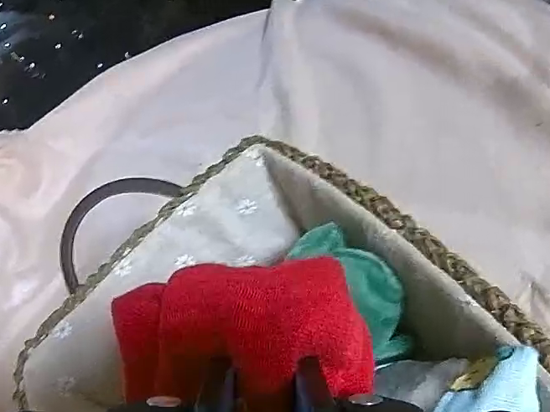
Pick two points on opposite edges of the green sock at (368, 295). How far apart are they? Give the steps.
Real size ~ 7.0 cm
Edge pixels: (308, 230), (413, 344)
Size in the image = sqrt((413 - 308)**2 + (344 - 230)**2) = 155 px
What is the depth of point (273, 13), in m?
0.577
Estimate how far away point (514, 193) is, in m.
0.343
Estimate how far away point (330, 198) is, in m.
0.280
